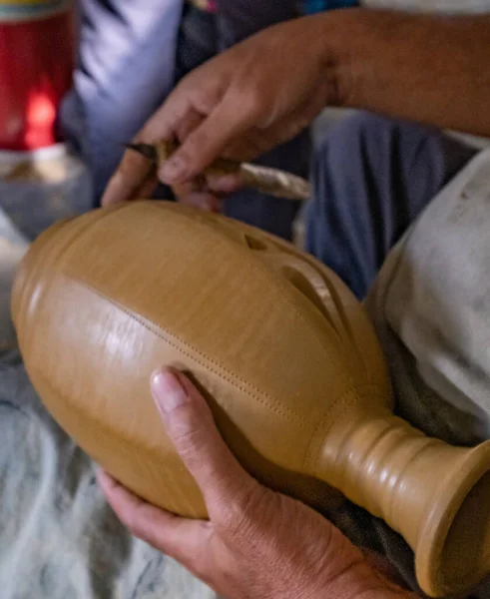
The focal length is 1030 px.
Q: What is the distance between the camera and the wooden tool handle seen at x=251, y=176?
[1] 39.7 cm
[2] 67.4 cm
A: [2]
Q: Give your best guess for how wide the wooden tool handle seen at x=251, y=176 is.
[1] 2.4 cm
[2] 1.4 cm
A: [2]
